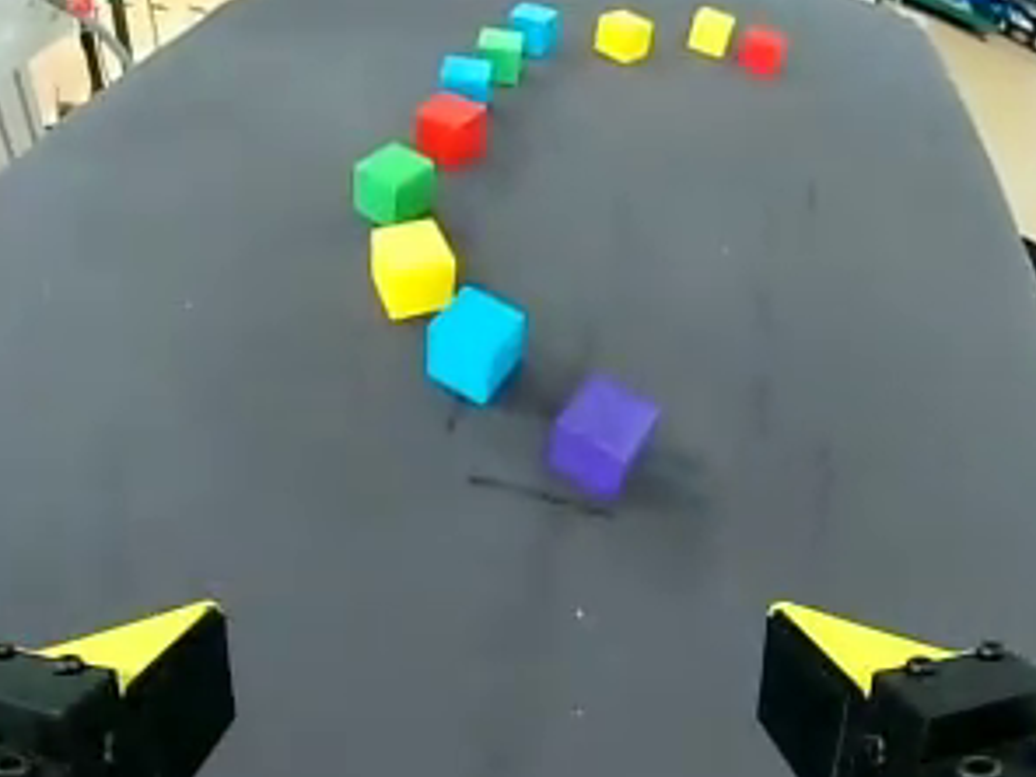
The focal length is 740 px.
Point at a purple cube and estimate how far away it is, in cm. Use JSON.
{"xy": [603, 432], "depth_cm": 26.9}
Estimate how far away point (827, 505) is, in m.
0.288
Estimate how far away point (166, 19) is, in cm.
205.4
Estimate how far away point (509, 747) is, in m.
0.216
